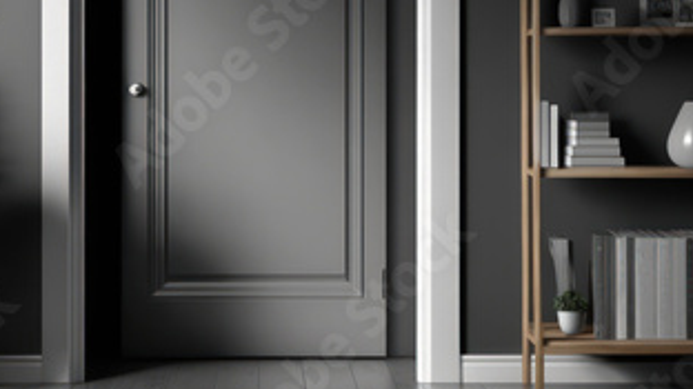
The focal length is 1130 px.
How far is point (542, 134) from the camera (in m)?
3.359
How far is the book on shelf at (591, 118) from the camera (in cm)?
339.1
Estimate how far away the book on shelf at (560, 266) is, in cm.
344.5
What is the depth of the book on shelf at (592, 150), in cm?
335.9
